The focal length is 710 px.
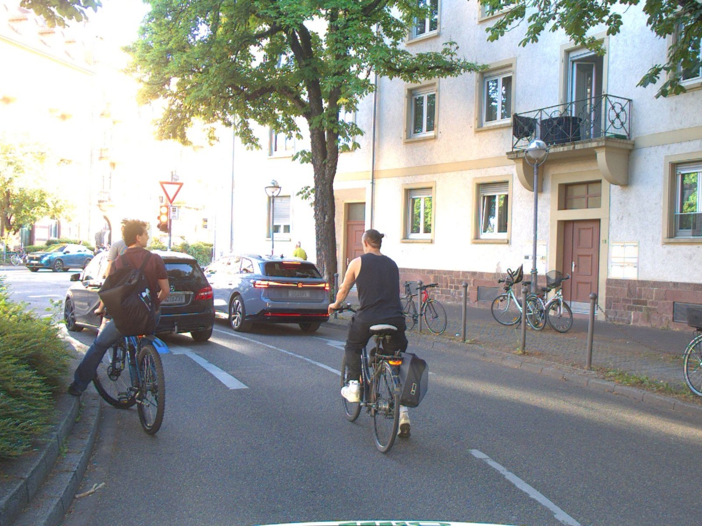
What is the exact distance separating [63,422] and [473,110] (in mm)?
16902

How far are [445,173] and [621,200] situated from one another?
20.5 ft

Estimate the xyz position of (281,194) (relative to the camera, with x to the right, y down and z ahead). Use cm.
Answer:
(-262, -248, 2680)

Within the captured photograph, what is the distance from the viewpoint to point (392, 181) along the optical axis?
75.6 ft

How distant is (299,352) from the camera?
37.2 ft

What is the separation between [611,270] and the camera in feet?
54.0

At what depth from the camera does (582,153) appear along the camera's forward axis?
16660 mm

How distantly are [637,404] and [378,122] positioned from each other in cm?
1687

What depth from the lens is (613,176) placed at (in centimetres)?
1578

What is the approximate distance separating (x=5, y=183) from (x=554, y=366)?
45.7 m

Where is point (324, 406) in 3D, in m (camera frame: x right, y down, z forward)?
(-0.28, 1.43, 7.41)

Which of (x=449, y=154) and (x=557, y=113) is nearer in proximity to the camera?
(x=557, y=113)

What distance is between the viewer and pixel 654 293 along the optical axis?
15283 millimetres

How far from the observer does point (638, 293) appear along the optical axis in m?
15.7

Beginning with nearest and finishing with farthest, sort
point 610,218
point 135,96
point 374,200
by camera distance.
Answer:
point 610,218 → point 135,96 → point 374,200

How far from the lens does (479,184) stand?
66.5 feet

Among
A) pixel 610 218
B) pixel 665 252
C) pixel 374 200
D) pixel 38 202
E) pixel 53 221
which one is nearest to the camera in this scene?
pixel 665 252

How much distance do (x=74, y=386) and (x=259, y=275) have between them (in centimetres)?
748

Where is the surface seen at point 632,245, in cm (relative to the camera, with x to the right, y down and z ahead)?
(636, -38, 1592)

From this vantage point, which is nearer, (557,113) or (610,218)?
(610,218)

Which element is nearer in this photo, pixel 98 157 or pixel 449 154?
pixel 449 154

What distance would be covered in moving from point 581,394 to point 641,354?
10.3ft

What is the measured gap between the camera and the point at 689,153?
47.9 feet
